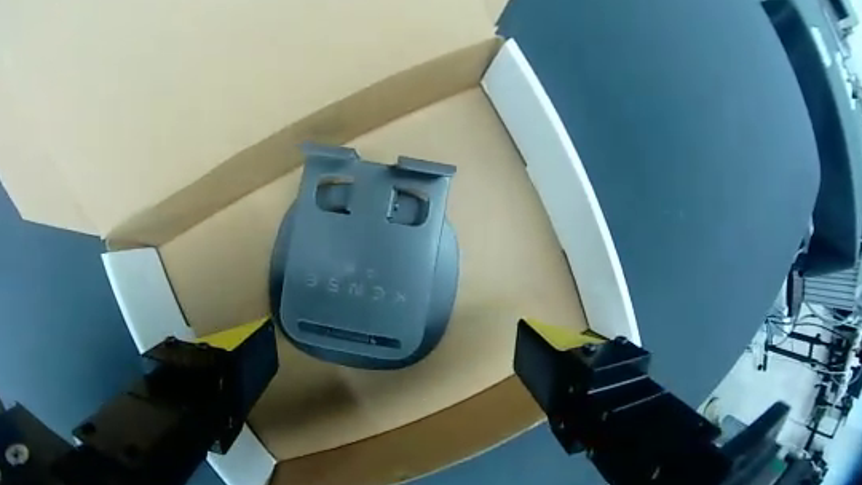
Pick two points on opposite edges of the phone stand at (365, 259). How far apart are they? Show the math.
Actual size ~ 8.6 cm
Opposite edges: (274, 246), (457, 274)
Apparent size = sqrt((457 - 274)**2 + (274 - 246)**2) = 185 px
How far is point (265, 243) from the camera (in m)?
0.153
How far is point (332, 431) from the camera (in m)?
0.147
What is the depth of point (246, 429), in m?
0.139
